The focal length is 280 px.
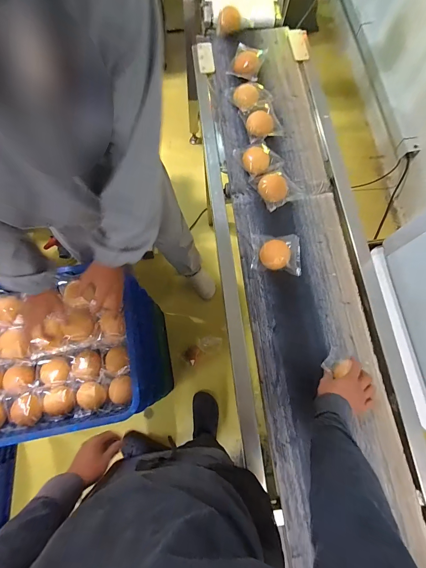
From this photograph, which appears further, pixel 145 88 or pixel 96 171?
pixel 96 171

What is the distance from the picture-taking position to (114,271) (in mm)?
653

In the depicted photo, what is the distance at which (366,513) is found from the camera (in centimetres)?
32.9

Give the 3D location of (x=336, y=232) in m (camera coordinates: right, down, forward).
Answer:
(0.349, -0.146, 0.787)

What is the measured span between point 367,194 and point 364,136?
0.40 meters

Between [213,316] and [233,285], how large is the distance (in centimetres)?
67.6

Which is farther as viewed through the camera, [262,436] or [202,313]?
[202,313]

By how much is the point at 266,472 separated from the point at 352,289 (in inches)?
19.24

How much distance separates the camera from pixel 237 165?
841 mm

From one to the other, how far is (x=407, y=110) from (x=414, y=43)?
0.29m

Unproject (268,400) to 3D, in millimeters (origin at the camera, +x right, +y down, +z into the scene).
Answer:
(133, 277, 666)

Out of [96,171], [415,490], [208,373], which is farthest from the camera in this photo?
[208,373]

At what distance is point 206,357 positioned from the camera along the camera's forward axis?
1.36 m

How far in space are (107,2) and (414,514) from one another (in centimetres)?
97.5

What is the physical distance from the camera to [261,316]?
72.4cm

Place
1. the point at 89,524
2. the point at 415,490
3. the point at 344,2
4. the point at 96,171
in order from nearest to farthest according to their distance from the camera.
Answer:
the point at 89,524, the point at 96,171, the point at 415,490, the point at 344,2

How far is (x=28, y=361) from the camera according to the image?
784mm

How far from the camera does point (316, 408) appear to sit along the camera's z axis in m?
0.57

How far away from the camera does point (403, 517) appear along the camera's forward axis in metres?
0.59

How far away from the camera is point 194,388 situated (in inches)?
52.65

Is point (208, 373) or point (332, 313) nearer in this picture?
point (332, 313)

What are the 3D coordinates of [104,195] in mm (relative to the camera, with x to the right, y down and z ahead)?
(-202, -164, 520)

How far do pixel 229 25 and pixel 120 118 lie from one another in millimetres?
884
